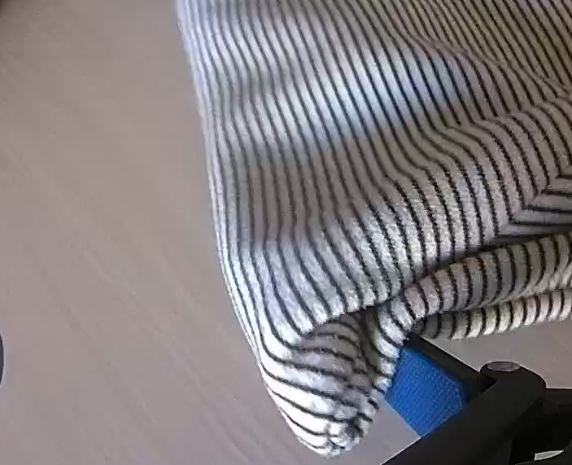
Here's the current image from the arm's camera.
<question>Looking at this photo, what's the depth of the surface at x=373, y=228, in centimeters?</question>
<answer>13.9cm.</answer>
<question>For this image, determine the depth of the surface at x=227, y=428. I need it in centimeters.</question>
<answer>17.5cm.</answer>
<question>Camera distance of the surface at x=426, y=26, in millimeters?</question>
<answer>193mm.</answer>
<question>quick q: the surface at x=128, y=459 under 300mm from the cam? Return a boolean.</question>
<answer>True</answer>
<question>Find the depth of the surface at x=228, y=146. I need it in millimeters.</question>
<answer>189mm.</answer>
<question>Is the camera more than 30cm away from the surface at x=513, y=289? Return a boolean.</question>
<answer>False</answer>
